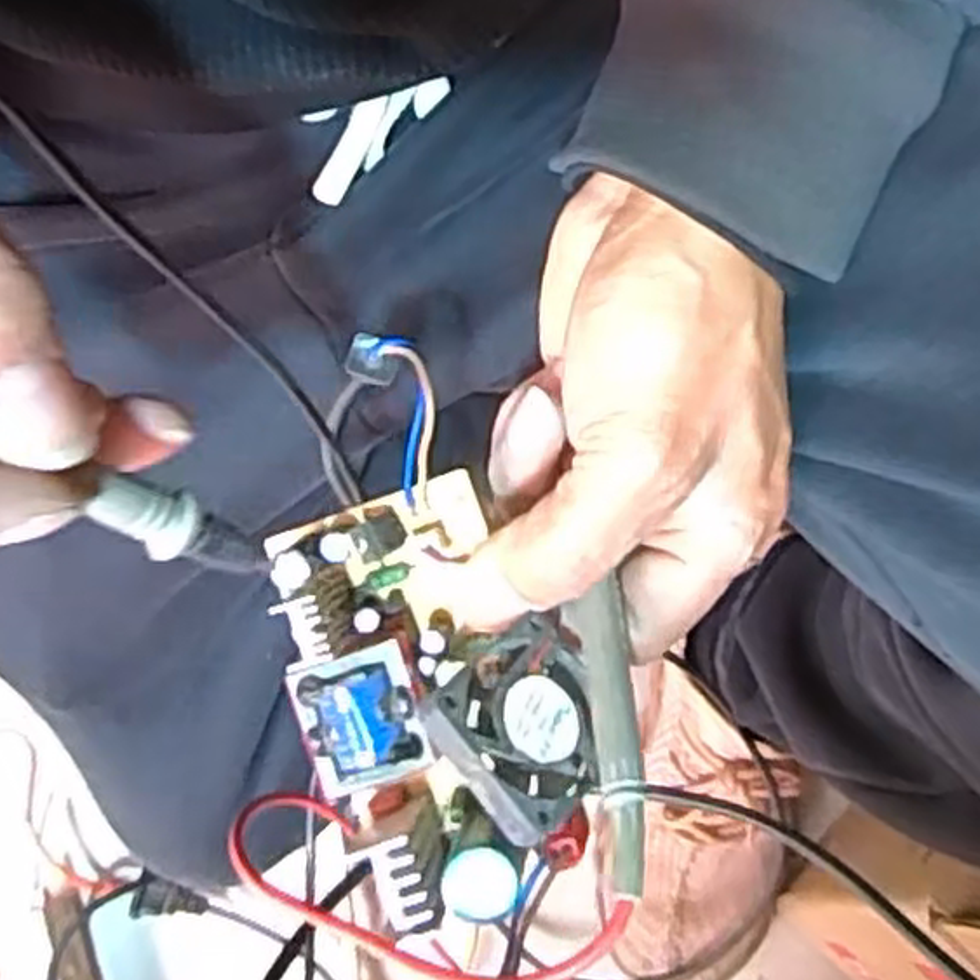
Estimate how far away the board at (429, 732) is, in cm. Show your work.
Endpoints: (359, 504), (509, 923)
Physical span ≈ 10.9 cm
Span in the image = sqrt((509 - 359)^2 + (923 - 504)^2) = 445 px
Focal length ≈ 1160 px
Depth = focal length * physical span / span in the image = 1160 * 10.9 / 445 = 28.4 cm
